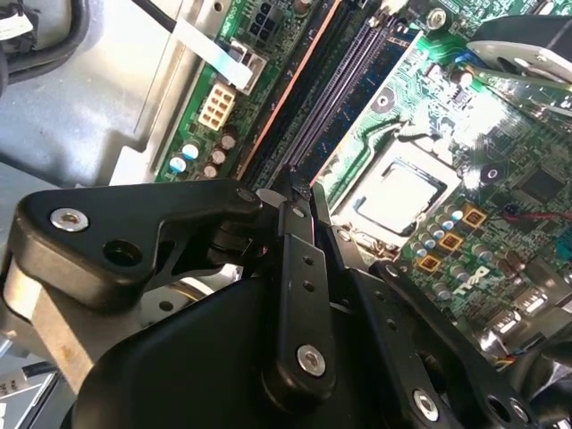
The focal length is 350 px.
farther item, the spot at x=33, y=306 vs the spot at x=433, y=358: The spot at x=433, y=358.
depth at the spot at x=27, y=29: 5.3 inches.
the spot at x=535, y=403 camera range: 6.9 inches.
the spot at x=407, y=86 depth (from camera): 6.5 inches.
